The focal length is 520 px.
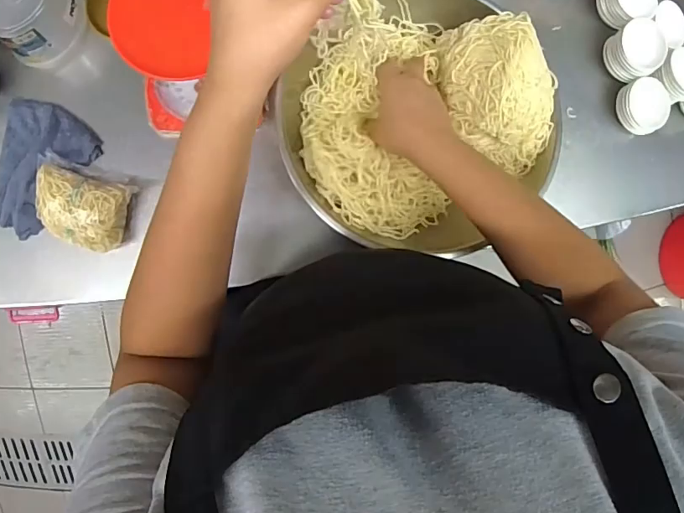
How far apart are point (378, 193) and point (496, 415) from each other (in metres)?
0.346

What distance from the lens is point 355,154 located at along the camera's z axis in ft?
1.724

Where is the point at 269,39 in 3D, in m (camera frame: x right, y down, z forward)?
(-0.041, -0.117, 0.262)

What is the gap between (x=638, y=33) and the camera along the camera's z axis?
565mm

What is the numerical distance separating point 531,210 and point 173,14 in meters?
0.377

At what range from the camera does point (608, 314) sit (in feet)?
1.116

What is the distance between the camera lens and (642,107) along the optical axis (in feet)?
1.956

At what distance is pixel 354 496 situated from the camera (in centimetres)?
19.9

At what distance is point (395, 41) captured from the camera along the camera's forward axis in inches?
21.73

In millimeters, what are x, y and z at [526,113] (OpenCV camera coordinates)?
(193, -146, 502)

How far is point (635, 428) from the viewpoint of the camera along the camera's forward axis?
19.9 cm

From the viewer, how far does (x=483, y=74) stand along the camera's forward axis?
1.628 feet

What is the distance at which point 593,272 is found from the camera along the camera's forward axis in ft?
1.249

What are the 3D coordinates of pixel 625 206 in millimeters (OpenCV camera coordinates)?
(410, -60, 667)
